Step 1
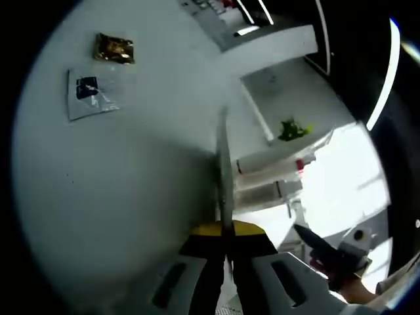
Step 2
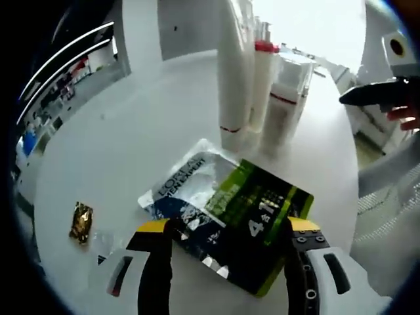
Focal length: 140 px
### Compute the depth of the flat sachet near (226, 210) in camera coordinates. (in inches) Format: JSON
{"estimate_in": 4.9}

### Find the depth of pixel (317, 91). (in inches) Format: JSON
{"estimate_in": 14.0}

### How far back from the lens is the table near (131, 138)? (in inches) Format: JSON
{"estimate_in": 8.0}

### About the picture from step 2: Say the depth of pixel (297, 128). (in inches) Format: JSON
{"estimate_in": 8.3}

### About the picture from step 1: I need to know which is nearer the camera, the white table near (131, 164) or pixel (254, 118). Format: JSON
{"estimate": "white table near (131, 164)"}

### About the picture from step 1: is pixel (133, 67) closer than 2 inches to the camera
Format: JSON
{"estimate": false}

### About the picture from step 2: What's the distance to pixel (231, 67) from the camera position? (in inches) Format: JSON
{"estimate_in": 3.8}

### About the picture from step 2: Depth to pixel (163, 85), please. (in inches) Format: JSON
{"estimate_in": 14.1}

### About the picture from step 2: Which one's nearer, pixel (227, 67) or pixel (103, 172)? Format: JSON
{"estimate": "pixel (227, 67)"}

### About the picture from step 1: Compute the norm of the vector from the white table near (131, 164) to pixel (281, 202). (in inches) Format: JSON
{"estimate_in": 8.2}

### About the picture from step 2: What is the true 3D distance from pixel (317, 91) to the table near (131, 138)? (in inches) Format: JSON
{"estimate_in": 21.6}

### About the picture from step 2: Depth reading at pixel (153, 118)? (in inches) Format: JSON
{"estimate_in": 9.3}

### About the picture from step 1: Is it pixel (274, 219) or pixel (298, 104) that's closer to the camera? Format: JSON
{"estimate": "pixel (274, 219)"}

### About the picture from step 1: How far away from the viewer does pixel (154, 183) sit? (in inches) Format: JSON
{"estimate_in": 4.4}

